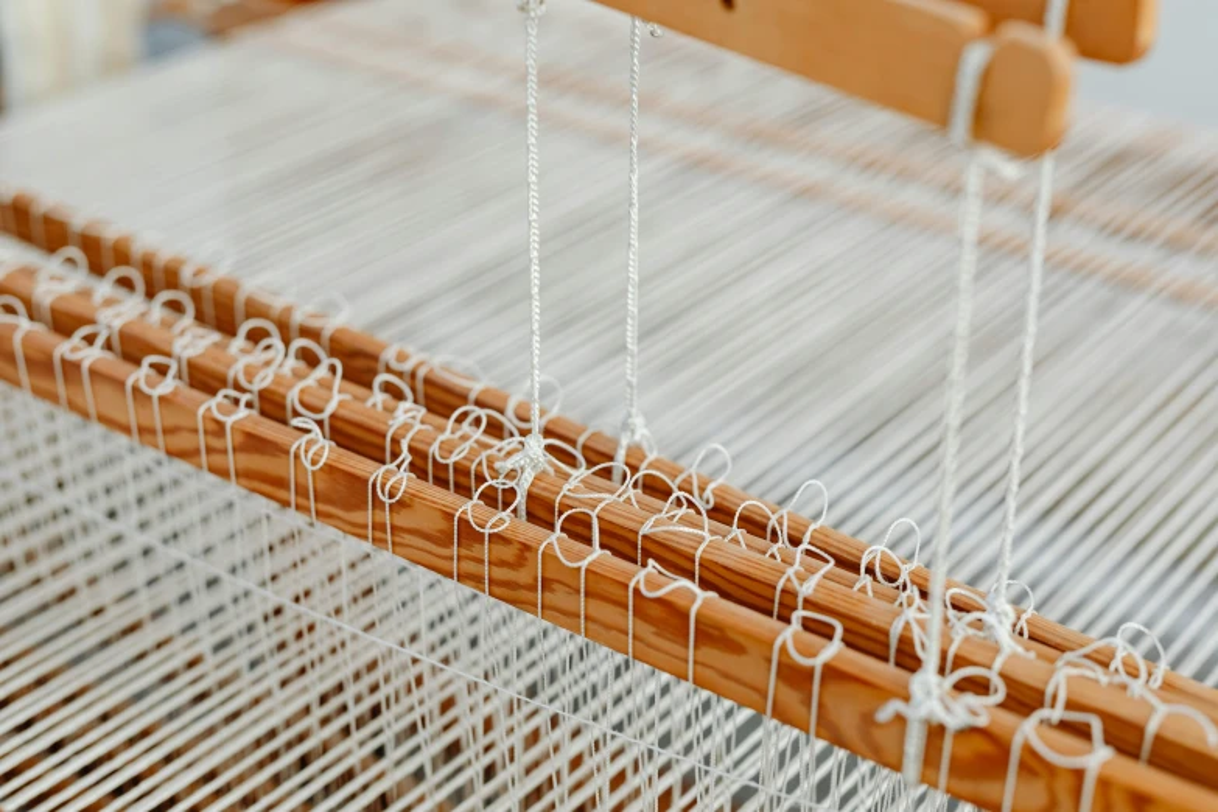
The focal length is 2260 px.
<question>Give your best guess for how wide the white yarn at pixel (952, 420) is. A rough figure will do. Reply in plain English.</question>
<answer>In reality, the white yarn at pixel (952, 420) is 4 mm wide.</answer>
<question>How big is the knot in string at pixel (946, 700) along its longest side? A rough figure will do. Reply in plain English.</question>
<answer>End to end, the knot in string at pixel (946, 700) spans about 40 mm.</answer>
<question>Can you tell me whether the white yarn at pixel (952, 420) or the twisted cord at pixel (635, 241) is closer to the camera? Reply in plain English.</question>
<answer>The white yarn at pixel (952, 420) and the twisted cord at pixel (635, 241) differ in depth, and the closer of them is the white yarn.</answer>
